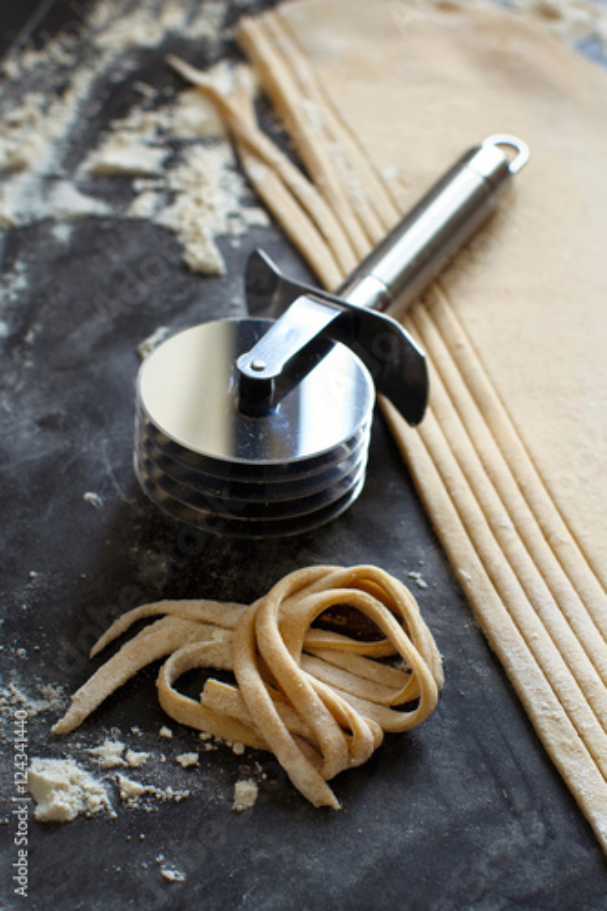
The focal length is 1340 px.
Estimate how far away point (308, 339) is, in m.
0.375
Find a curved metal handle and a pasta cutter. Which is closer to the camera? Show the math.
Curved metal handle: at (376, 288), depth ~ 41.8 cm
Pasta cutter: at (303, 376), depth ~ 37.8 cm
Compare the depths: 37.8 < 41.8
Closer: pasta cutter
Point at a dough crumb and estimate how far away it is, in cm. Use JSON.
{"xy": [64, 791], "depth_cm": 32.5}
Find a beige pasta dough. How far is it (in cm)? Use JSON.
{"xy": [287, 669], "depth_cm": 33.8}
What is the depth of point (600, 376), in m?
0.432
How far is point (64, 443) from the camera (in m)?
0.402
